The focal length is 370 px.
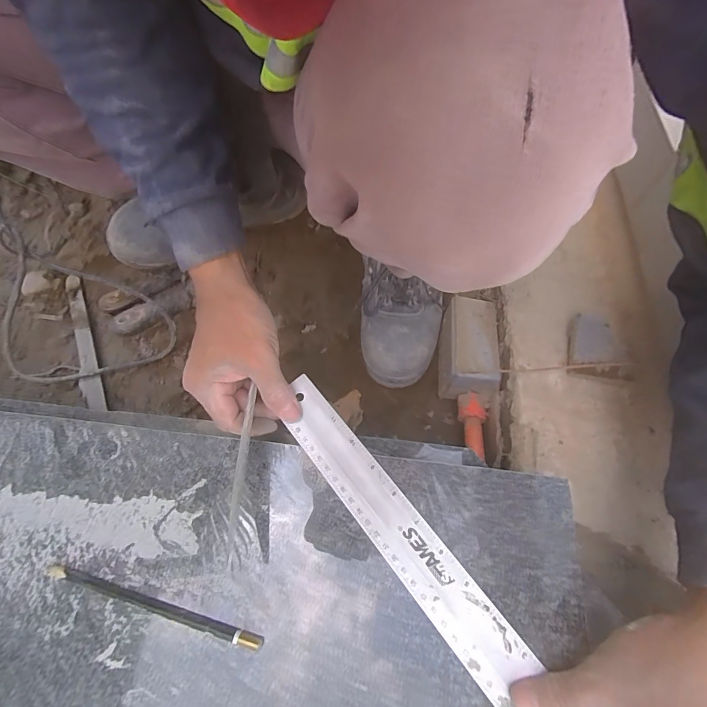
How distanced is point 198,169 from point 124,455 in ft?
0.760

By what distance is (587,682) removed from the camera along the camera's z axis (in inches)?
8.44

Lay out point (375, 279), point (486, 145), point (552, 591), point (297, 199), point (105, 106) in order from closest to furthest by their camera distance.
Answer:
point (486, 145)
point (105, 106)
point (552, 591)
point (375, 279)
point (297, 199)

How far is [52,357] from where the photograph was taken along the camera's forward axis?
1.624ft

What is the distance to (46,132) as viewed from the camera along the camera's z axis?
29.1 cm

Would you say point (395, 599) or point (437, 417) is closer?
point (395, 599)

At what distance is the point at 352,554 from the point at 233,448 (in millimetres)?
124

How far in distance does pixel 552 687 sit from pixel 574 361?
28.4cm

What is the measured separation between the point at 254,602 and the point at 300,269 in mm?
442

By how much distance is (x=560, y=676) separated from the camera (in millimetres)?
223

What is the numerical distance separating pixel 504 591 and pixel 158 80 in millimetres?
414

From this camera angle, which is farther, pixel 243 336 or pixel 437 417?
pixel 437 417

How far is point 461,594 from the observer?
256 millimetres

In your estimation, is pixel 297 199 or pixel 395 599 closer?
pixel 395 599

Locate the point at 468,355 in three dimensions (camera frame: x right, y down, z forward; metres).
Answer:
(0.136, 0.002, 0.436)

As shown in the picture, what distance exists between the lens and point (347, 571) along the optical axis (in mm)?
265

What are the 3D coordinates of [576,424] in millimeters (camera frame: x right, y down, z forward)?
(229, 73, 379)

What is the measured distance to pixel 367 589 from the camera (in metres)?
0.260

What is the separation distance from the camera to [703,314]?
0.257 metres

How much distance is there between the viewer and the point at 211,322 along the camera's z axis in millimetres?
281

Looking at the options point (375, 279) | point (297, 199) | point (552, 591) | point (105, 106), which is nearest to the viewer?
point (105, 106)

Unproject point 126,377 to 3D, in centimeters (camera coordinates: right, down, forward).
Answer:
(-29.4, 3.0, 47.8)

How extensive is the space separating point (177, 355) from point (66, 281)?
0.223m
